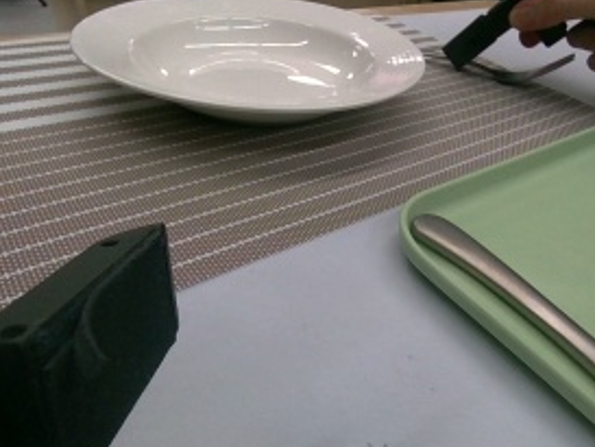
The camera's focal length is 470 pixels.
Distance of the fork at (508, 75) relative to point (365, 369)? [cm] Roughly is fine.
32 cm.

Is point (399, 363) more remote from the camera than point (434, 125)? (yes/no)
No.

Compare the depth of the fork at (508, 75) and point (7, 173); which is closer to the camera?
Point (7, 173).

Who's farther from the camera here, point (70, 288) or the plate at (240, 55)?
The plate at (240, 55).

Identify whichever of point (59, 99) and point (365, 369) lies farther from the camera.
Point (59, 99).

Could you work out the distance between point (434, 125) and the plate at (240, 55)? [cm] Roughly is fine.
15 cm.

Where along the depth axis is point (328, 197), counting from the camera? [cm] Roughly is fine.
23 cm.

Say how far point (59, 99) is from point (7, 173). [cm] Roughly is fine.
8 cm.

